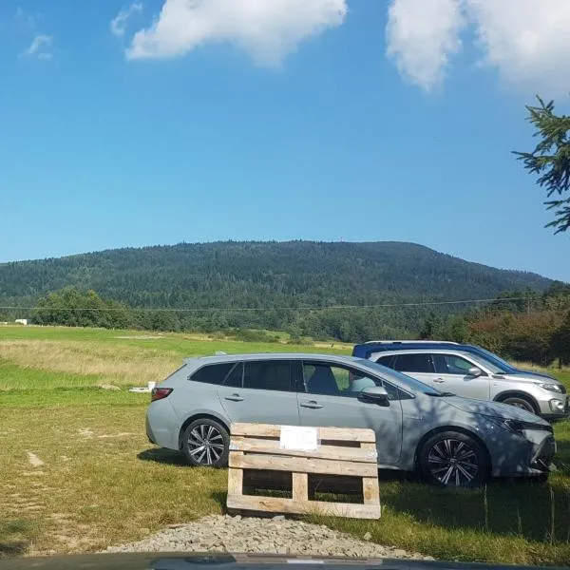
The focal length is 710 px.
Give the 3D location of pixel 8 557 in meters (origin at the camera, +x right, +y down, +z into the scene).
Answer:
(-2.27, 2.23, 5.81)

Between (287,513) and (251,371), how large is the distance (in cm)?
314

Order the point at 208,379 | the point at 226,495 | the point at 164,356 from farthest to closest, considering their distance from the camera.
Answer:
the point at 164,356 > the point at 208,379 > the point at 226,495

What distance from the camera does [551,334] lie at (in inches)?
2245

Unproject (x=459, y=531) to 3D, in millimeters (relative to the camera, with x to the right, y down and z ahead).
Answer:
(1542, 2181, 6266)

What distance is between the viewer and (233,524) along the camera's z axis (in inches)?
268

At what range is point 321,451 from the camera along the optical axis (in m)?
7.35

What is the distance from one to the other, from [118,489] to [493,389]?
29.8ft

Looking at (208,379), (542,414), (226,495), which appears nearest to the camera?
(226,495)

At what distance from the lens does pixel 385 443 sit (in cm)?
891

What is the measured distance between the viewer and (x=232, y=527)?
6652 mm

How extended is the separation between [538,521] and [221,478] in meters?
4.09

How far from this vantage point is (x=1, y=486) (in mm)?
8875

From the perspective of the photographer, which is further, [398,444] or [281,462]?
[398,444]

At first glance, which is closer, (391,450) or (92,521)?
(92,521)

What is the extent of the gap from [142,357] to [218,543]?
136 feet

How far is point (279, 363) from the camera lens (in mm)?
9969

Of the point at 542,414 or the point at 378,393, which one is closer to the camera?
the point at 378,393

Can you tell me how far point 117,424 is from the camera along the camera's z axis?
1562cm

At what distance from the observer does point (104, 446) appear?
1226cm

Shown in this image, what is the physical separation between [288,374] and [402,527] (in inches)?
141

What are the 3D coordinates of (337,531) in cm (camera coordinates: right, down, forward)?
(49, 227, 653)

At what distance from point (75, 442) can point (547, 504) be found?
8.47 m
